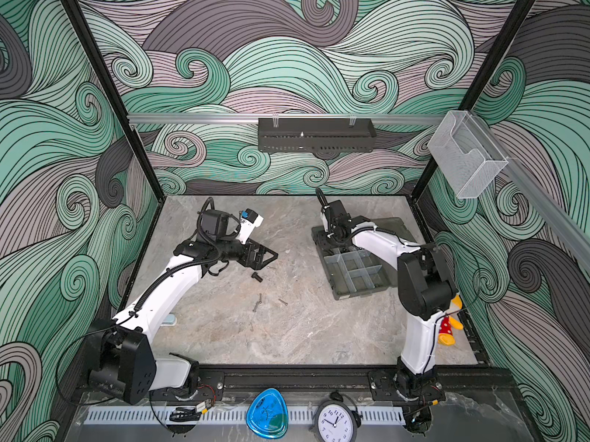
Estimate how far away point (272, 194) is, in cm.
125.6
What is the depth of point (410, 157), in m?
1.120
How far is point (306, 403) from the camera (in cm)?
72.4
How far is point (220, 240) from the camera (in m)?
0.682
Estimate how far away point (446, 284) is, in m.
0.537
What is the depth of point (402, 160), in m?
1.134
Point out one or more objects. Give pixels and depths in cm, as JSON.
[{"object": "black base rail", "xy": [453, 385], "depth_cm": 76.3}, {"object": "white slotted cable duct", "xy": [384, 414], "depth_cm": 71.4}, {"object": "silver long screw", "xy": [260, 295], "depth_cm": 93.2}]
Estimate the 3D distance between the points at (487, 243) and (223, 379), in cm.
91.9
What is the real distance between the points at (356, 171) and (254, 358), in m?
0.848
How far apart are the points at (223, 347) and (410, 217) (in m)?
0.911
